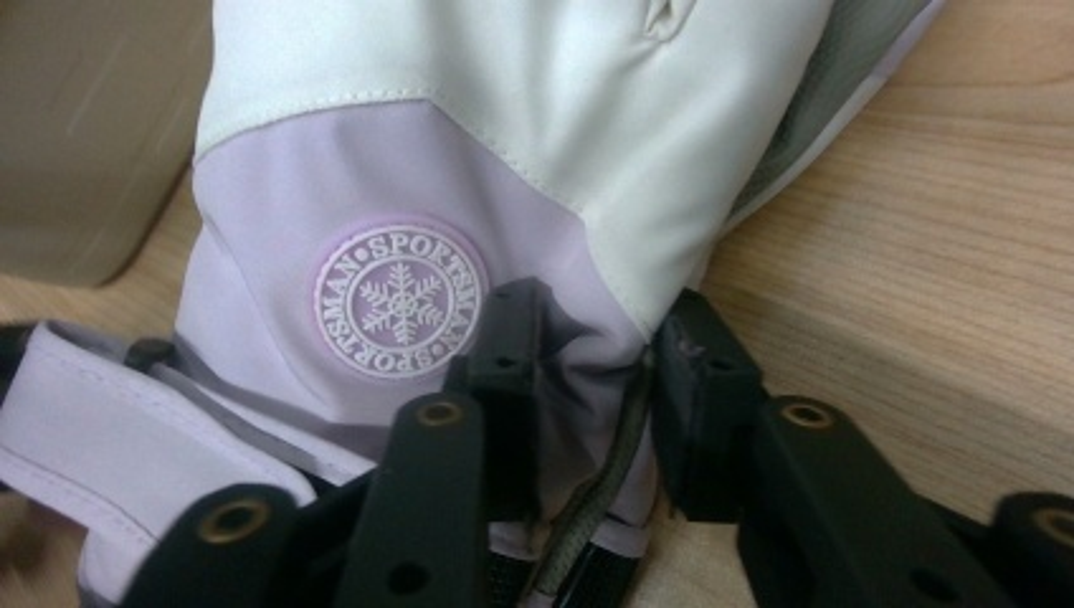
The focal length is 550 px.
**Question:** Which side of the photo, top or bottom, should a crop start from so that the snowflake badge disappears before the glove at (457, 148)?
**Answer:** bottom

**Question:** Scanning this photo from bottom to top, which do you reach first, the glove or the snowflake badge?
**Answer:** the snowflake badge

